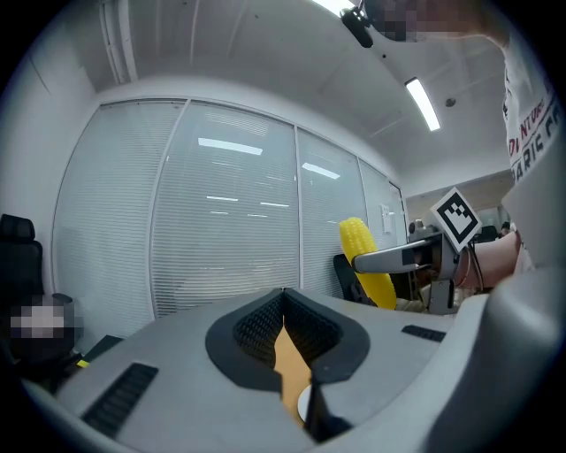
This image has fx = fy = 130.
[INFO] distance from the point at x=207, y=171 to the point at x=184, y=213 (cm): 34.0
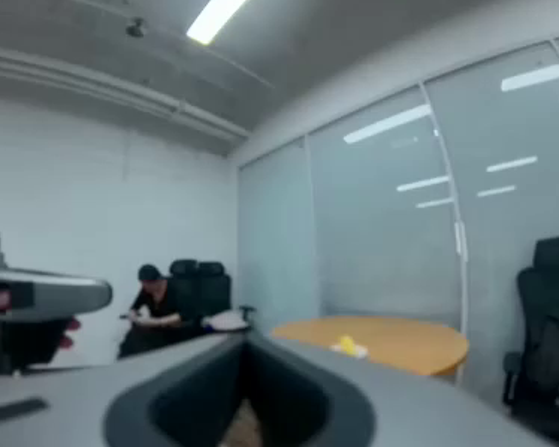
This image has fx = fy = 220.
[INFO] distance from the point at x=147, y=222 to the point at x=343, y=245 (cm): 198.2
